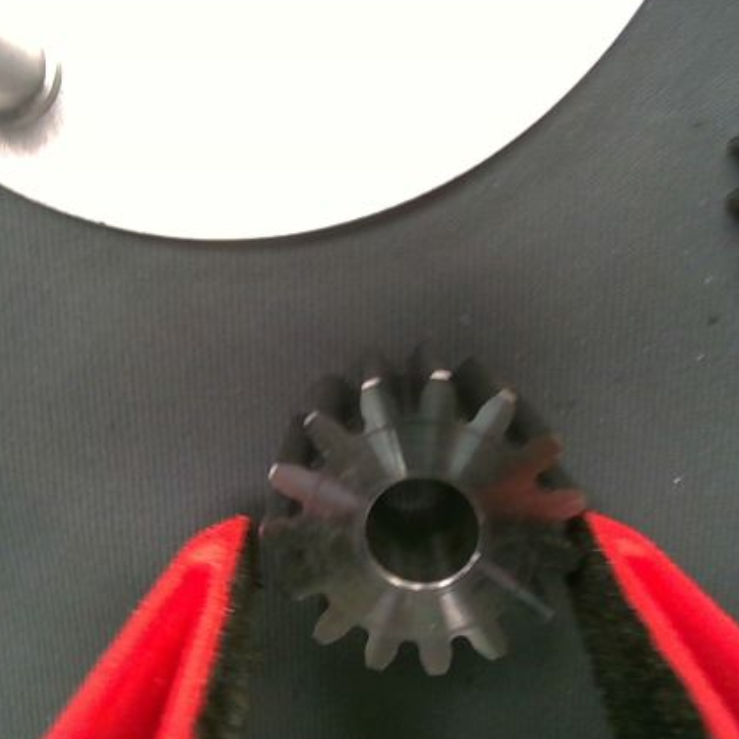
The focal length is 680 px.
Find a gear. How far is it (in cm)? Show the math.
Pixel: (420, 518)
Opposite edges: (282, 500), (560, 530)
Span in pixels = √((560 − 282)² + (530 − 500)²) = 280 px
Actual span ≈ 3.6 cm
Distance = focal length × actual span / span in pixels = 680 × 3.6 / 280 = 8.7 cm
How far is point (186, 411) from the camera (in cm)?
11.8
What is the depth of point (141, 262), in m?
0.11
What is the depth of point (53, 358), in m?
0.12
